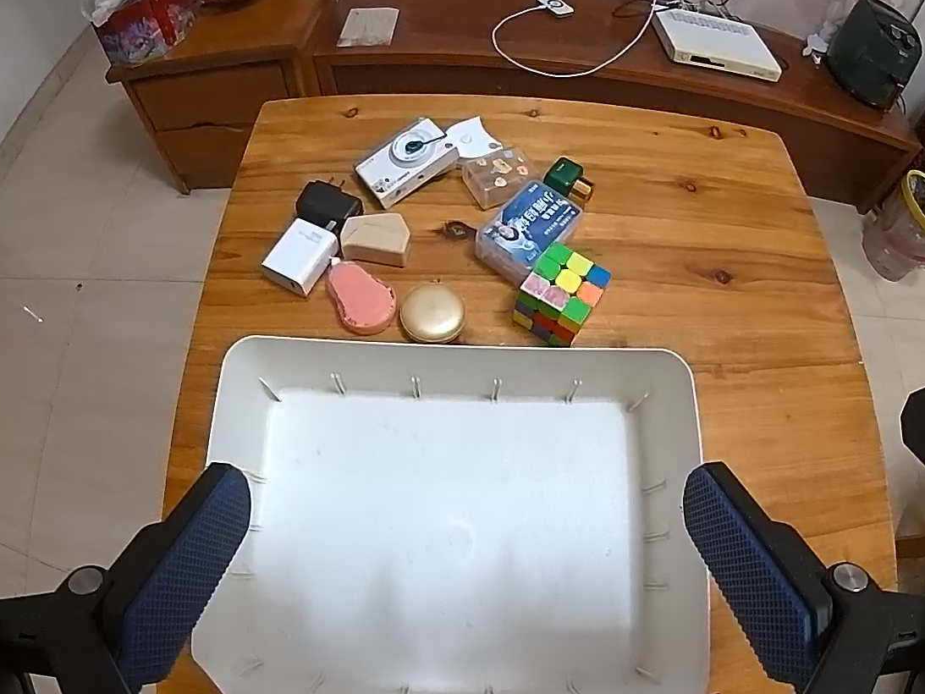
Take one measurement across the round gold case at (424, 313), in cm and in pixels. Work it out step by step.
Actual size ≈ 5.4 cm
Edges: (397, 313), (465, 313)
Size in the image = 465 - 397 = 68 px
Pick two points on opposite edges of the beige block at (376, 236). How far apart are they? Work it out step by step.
Actual size ≈ 6.0 cm
Edges: (341, 231), (409, 241)
Size in the image = √((409 - 341)² + (241 - 231)²) = 69 px
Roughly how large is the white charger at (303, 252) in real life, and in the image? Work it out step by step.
Actual size ≈ 5.9 cm
Edges: (280, 284), (322, 228)
Size in the image = √((322 - 280)² + (284 - 228)²) = 70 px
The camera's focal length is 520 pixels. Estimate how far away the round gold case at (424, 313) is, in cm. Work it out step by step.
Distance = focal length × actual size / size in the image = 520 × 5.4 / 68 = 41.3 cm
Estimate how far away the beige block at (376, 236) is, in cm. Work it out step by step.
Distance = focal length × actual size / size in the image = 520 × 6.0 / 69 = 45.2 cm
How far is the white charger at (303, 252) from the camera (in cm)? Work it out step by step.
Distance = focal length × actual size / size in the image = 520 × 5.9 / 70 = 43.8 cm
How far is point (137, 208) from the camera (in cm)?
126.9
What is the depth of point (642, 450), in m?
0.37
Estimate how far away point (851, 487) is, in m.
0.36
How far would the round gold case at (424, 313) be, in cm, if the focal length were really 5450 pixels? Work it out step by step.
Distance = focal length × actual size / size in the image = 5450 × 5.4 / 68 = 432.8 cm
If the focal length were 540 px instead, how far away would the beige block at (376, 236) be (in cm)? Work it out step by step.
Distance = focal length × actual size / size in the image = 540 × 6.0 / 69 = 47.0 cm
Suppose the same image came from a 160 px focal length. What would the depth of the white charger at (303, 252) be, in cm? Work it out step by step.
Distance = focal length × actual size / size in the image = 160 × 5.9 / 70 = 13.5 cm
